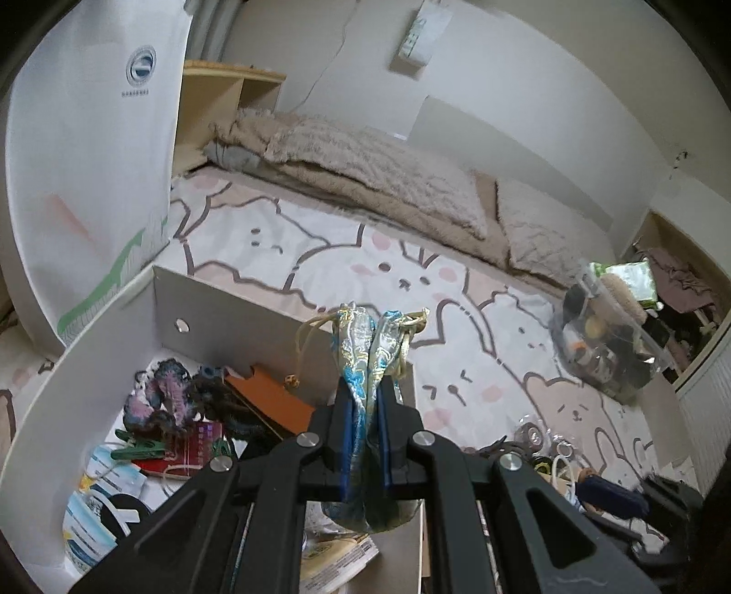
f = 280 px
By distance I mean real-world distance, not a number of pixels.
The distance of the spot at pixel (459, 238) from the spot at pixel (330, 92) is about 77.9 cm.
The distance of the spot at pixel (309, 188) from the spot at pixel (178, 468) is about 67.3 cm.
The distance of the spot at pixel (284, 245) from the spot at pixel (325, 214) is about 18.2 cm.
The spot at pixel (284, 245) is at a depth of 47.9 cm.
In camera coordinates, the spot at pixel (330, 92) has a depth of 84.7 cm.
Behind the spot at pixel (178, 468), at a greater camera distance, sits the spot at pixel (309, 188), by 49.9 cm.
For the spot at pixel (325, 214) versus the spot at pixel (456, 379), closer to the camera is the spot at pixel (456, 379).
Looking through the camera, the spot at pixel (459, 238) is about 74.0 cm away.
